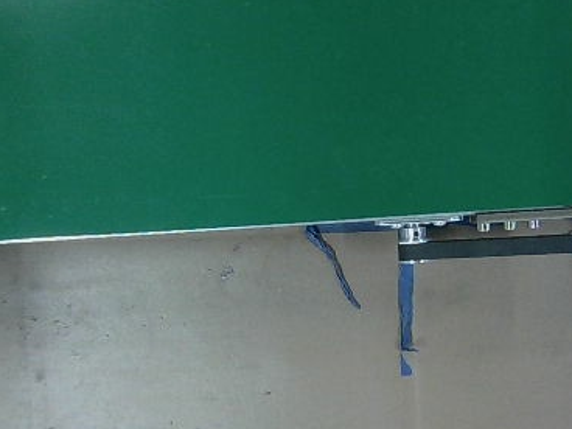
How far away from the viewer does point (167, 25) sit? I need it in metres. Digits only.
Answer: 0.410
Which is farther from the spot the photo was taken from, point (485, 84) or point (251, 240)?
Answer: point (251, 240)
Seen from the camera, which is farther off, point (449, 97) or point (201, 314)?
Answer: point (201, 314)
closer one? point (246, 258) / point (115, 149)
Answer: point (115, 149)
